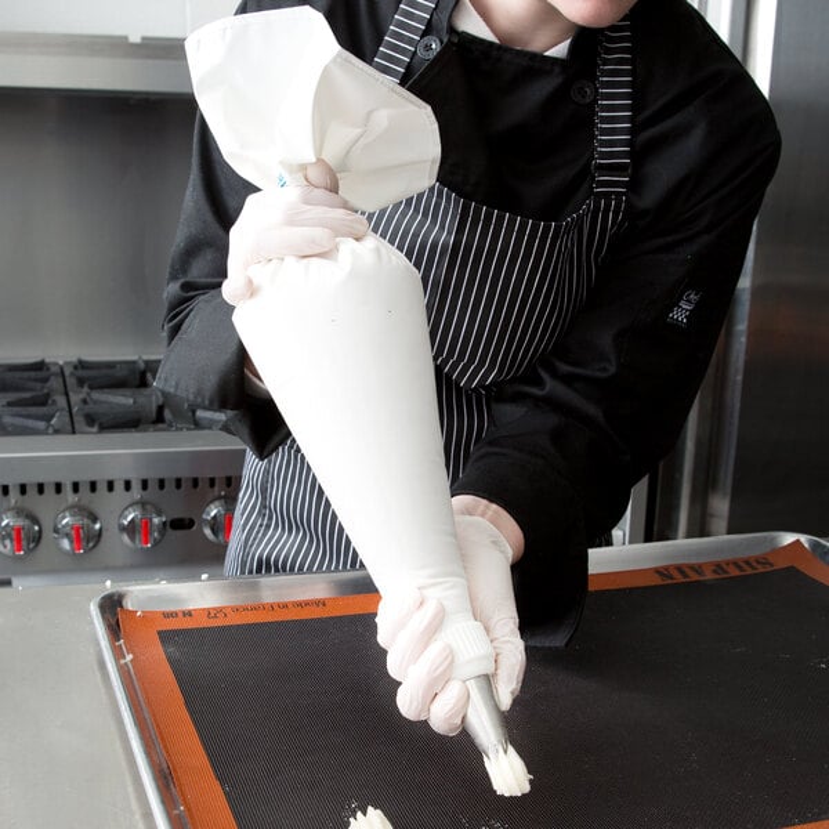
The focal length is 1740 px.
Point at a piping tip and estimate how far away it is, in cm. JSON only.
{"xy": [495, 739], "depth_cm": 109.0}
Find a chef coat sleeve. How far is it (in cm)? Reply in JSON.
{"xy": [619, 373], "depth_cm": 154.6}
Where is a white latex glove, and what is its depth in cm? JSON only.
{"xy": [433, 654], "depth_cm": 108.2}
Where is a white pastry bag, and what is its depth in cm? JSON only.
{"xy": [347, 294], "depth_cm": 109.8}
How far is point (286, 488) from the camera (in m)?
1.66
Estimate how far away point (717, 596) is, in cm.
150.7
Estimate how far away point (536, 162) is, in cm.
156.7
